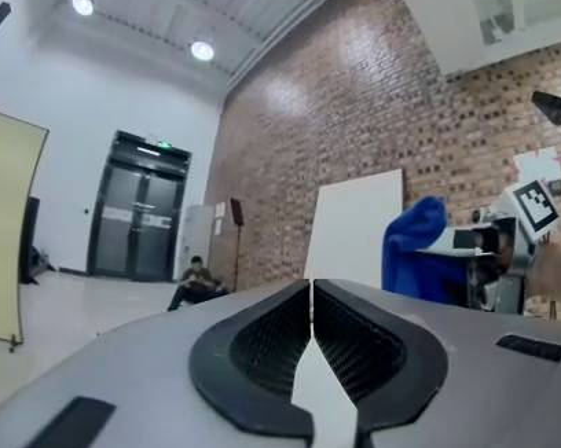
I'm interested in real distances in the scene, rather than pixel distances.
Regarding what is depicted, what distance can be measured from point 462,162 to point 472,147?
0.136 meters

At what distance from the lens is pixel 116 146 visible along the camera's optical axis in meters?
4.081

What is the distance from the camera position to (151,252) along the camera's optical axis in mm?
4768

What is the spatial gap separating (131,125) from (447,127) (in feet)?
19.598

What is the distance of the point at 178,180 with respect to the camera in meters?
5.085

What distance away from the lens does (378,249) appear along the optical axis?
1534mm

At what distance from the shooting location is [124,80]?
152.16 inches

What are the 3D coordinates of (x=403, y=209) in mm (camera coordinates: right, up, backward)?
(951, 83, -1456)

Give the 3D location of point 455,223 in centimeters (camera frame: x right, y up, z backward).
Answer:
(119.9, -5.0, -116.4)

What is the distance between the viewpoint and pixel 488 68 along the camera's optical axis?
83.4 cm

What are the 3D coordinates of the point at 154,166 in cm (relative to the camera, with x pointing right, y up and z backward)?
(-313.4, 127.6, -470.5)

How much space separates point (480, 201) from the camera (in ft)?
3.367

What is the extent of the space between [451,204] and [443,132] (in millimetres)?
576

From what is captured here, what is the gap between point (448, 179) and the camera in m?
1.201

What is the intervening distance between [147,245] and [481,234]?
5673 mm

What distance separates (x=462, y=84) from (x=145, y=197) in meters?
5.941

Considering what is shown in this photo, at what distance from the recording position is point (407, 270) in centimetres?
18.3
